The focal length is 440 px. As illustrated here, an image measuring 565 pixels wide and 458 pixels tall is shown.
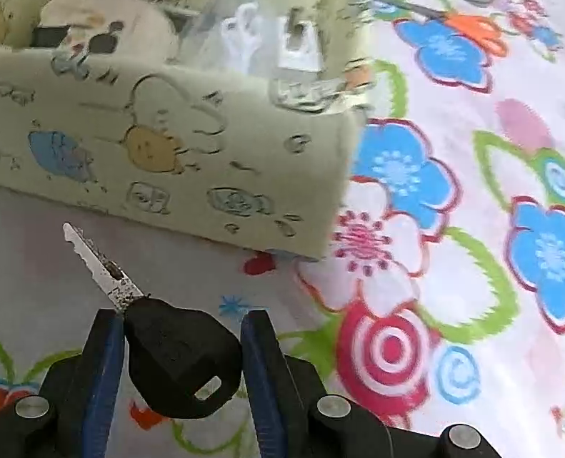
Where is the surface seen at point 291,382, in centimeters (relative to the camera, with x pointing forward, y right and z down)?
(8.4, 0.3, 3.0)

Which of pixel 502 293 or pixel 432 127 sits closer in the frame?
pixel 502 293

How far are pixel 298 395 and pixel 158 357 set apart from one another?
0.045 meters

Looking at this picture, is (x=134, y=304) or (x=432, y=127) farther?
(x=432, y=127)

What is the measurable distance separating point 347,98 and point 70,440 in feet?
0.341

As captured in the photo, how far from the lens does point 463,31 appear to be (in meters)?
0.326

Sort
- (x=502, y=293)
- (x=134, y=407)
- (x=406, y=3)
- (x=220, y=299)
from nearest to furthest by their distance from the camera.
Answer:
(x=134, y=407)
(x=220, y=299)
(x=502, y=293)
(x=406, y=3)

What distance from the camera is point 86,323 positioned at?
0.559 ft

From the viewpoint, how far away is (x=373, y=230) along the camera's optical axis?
0.217m

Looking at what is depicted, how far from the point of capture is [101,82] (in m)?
0.113

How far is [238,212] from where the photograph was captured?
0.163 m

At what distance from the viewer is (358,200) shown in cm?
22.3

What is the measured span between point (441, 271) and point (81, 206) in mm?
178

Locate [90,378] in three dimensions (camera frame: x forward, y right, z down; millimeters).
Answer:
(77, -36, 30)

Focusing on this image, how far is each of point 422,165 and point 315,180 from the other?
12.8 cm

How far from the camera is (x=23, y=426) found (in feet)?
0.200

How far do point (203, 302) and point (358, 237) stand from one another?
82 mm

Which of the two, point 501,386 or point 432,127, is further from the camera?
point 432,127

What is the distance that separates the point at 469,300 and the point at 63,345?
19.2cm

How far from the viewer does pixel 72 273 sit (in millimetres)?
179

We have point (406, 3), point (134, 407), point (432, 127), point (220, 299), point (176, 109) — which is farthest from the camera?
point (406, 3)

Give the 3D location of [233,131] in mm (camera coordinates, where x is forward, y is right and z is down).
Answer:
(123, -14, -28)

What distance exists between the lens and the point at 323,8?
0.738ft
